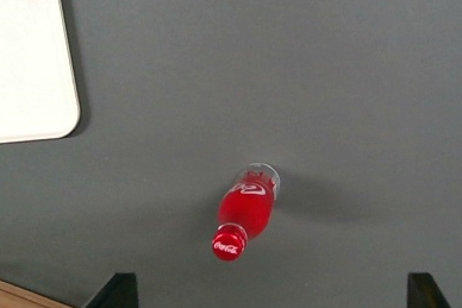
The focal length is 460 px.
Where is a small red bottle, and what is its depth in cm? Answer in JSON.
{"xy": [244, 213], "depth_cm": 43.8}
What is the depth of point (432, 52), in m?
0.548
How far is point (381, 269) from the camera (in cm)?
59.9
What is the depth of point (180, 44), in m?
0.560
